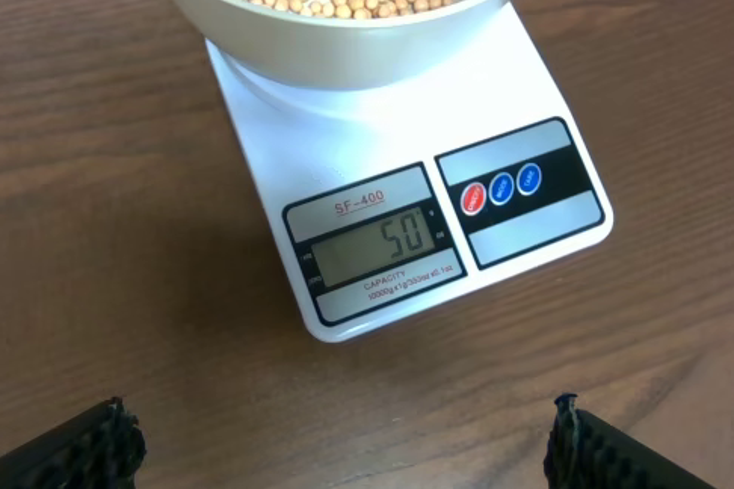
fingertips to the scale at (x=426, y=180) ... 5.9 in.
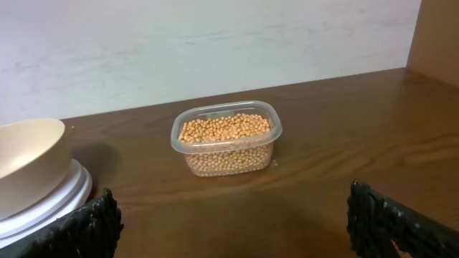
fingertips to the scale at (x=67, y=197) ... 12.1 in.
